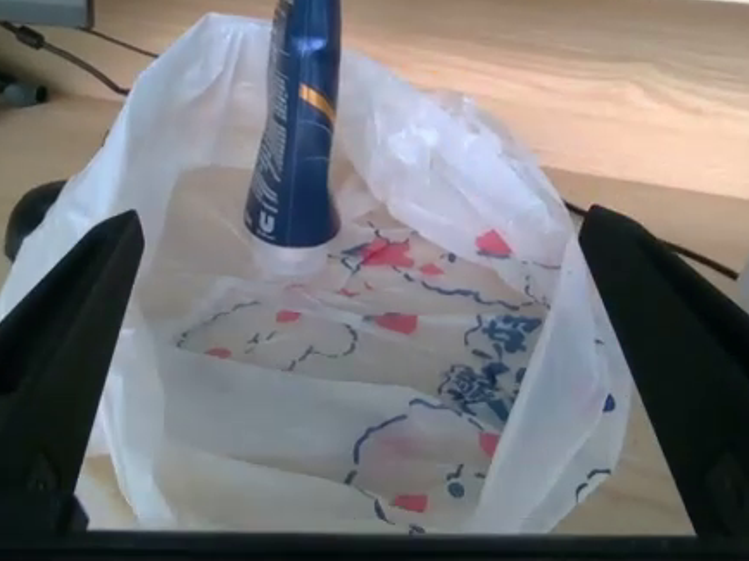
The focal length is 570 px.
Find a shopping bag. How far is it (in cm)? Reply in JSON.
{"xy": [361, 370], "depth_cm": 27.3}
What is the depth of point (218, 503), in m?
0.19
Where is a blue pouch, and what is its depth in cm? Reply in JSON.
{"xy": [297, 104], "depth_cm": 27.2}
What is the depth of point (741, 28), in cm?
44.1
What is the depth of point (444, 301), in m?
0.33
